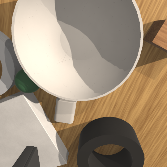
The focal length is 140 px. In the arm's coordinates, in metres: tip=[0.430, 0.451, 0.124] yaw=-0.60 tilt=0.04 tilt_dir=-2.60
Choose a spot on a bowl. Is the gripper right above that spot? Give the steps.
Bowl: pixel (77, 44)
Where the gripper would land: (98, 95)
Error right in the picture ≈ -0.032 m
Error up in the picture ≈ 0.061 m
Picture right, in the arm's axes = (cos(yaw), sin(yaw)) = (cos(-0.60), sin(-0.60)) = (0.825, -0.565)
Picture up, in the arm's axes = (-sin(yaw), cos(yaw)) = (0.565, 0.825)
Move = error right × picture right + error up × picture up = -0.032 × (0.825, -0.565) + 0.061 × (0.565, 0.825) = (0.008, 0.068) m
Target = tip + move = (0.430, 0.451) + (0.008, 0.068) = (0.438, 0.519) m
Length of the move = √(0.008² + 0.068²) = 0.068 m
Lined up (within 0.02 m)? 0.068 ≥ 0.02, so no
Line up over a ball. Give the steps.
Ball: pixel (24, 83)
Where the gripper would land: (98, 95)
Error right in the picture ≈ -0.106 m
Error up in the picture ≈ 0.012 m
Picture right, in the arm's axes = (cos(yaw), sin(yaw)) = (cos(-0.60), sin(-0.60)) = (0.825, -0.565)
Picture up, in the arm's axes = (-sin(yaw), cos(yaw)) = (0.565, 0.825)
Move = error right × picture right + error up × picture up = -0.106 × (0.825, -0.565) + 0.012 × (0.565, 0.825) = (-0.081, 0.070) m
Target = tip + move = (0.430, 0.451) + (-0.081, 0.070) = (0.349, 0.521) m
Length of the move = √((-0.081)² + 0.070²) = 0.107 m
Lined up already (within 0.02 m)? 0.107 ≥ 0.02, so no
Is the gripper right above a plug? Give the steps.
Plug: pixel (65, 110)
Where the gripper would land: (98, 95)
Error right in the picture ≈ -0.055 m
Error up in the picture ≈ -0.046 m
Picture right, in the arm's axes = (cos(yaw), sin(yaw)) = (cos(-0.60), sin(-0.60)) = (0.825, -0.565)
Picture up, in the arm's axes = (-sin(yaw), cos(yaw)) = (0.565, 0.825)
Move = error right × picture right + error up × picture up = -0.055 × (0.825, -0.565) + (-0.046) × (0.565, 0.825) = (-0.071, -0.007) m
Target = tip + move = (0.430, 0.451) + (-0.071, -0.007) = (0.359, 0.444) m
Length of the move = √((-0.071)² + (-0.007)²) = 0.071 m
Lined up (within 0.02 m)? 0.071 ≥ 0.02, so no
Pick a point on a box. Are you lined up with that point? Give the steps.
Box: pixel (17, 132)
Where the gripper would land: (98, 95)
Error right in the picture ≈ -0.140 m
Error up in the picture ≈ -0.086 m
Picture right, in the arm's axes = (cos(yaw), sin(yaw)) = (cos(-0.60), sin(-0.60)) = (0.825, -0.565)
Picture up, in the arm's axes = (-sin(yaw), cos(yaw)) = (0.565, 0.825)
Move = error right × picture right + error up × picture up = -0.140 × (0.825, -0.565) + (-0.086) × (0.565, 0.825) = (-0.164, 0.008) m
Target = tip + move = (0.430, 0.451) + (-0.164, 0.008) = (0.266, 0.459) m
Length of the move = √((-0.164)² + 0.008²) = 0.164 m
Lined up (within 0.02 m)? 0.164 ≥ 0.02, so no
